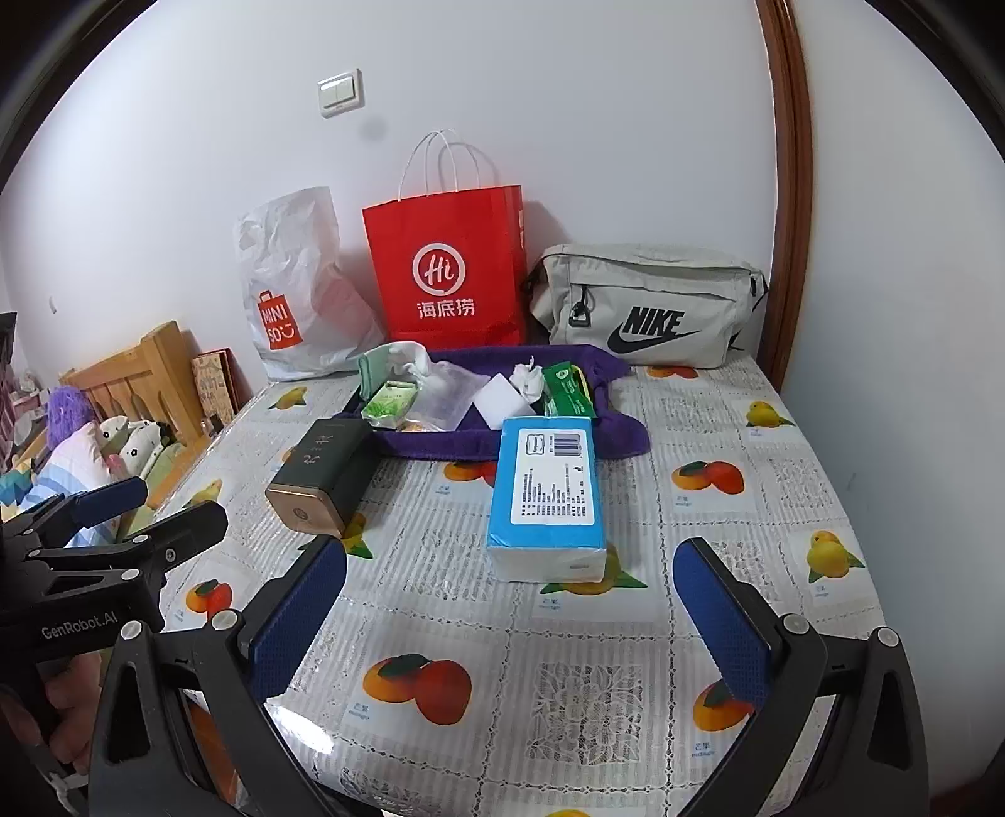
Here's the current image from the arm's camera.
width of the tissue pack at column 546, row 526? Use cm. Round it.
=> 9
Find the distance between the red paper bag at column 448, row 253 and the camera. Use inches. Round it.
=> 21
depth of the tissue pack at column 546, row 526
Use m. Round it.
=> 0.28
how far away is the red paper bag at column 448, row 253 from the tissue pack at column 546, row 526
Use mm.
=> 434
